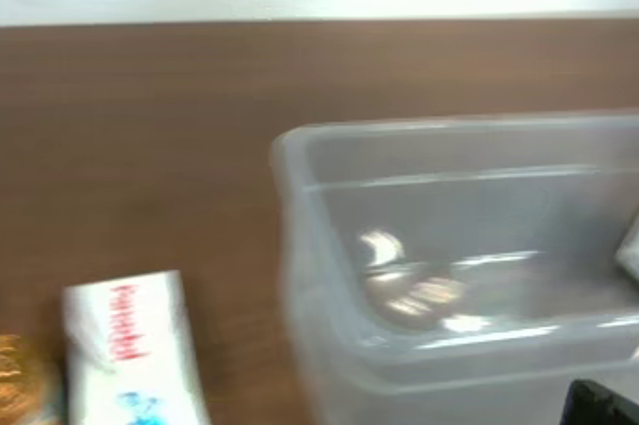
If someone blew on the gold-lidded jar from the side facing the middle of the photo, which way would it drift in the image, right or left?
Left
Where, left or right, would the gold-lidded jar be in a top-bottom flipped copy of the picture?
Left
